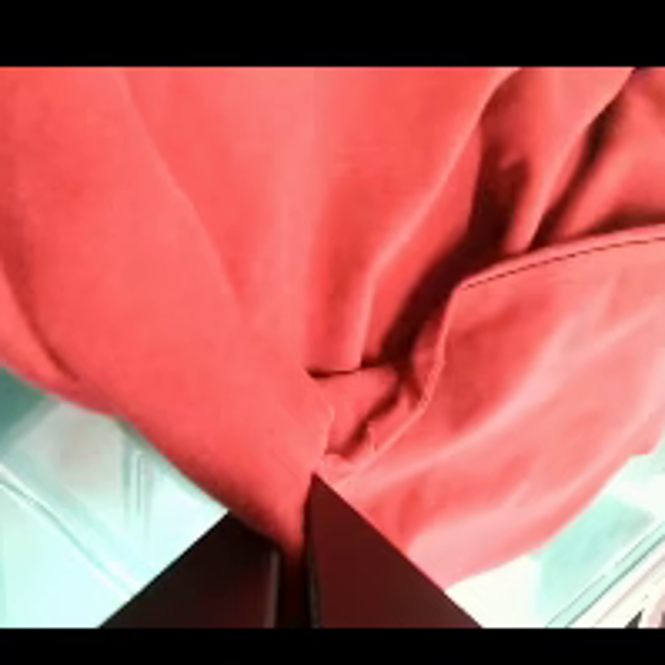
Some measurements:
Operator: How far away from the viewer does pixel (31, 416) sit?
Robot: ~7.1in
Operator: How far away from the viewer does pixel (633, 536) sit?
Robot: ~21.3in
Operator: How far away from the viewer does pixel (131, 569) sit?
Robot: ~8.7in
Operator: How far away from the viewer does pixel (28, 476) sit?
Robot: ~7.4in
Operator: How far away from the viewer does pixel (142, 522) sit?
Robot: ~8.6in
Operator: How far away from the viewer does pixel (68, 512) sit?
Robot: ~7.9in
